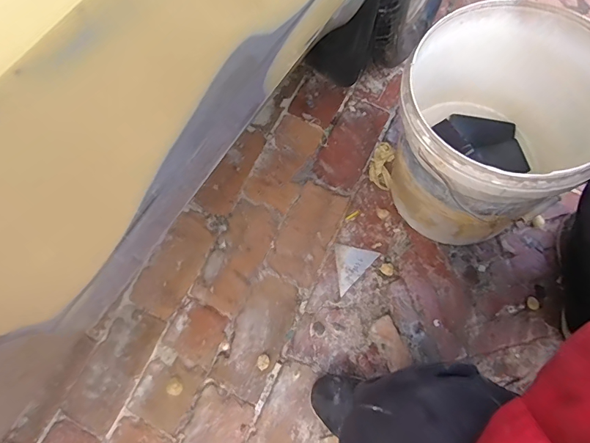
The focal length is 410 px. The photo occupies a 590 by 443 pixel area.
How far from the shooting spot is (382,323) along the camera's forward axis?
2.568 feet

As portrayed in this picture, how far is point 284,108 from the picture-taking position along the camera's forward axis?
93.7 cm

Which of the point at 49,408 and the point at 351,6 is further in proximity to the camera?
the point at 49,408

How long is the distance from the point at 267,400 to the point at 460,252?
46.3 cm

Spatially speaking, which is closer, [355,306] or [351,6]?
[351,6]

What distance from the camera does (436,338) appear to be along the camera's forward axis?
2.499 ft

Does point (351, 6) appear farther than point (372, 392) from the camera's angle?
Yes

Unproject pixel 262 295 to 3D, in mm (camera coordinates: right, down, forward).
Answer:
(-66, 146, 821)

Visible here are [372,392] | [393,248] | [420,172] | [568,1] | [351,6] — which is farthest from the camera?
[568,1]

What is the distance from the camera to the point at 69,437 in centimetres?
74.1

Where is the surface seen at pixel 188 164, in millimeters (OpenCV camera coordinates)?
(-95, -51, 363)

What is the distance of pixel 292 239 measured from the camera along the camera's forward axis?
2.791ft

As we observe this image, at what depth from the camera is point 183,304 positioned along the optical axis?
817mm

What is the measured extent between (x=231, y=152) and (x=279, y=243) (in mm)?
243

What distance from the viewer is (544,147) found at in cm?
68.5

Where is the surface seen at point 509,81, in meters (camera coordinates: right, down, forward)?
(0.366, -0.240, 0.684)

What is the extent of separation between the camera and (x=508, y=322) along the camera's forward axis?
76.3 cm

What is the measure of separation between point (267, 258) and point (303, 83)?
42.3 centimetres

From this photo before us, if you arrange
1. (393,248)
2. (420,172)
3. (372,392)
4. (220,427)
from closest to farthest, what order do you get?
(372,392) → (420,172) → (220,427) → (393,248)

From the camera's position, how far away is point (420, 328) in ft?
2.53

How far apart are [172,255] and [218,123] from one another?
529 millimetres

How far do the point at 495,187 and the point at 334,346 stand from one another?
0.42 m

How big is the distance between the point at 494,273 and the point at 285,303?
16.14 inches
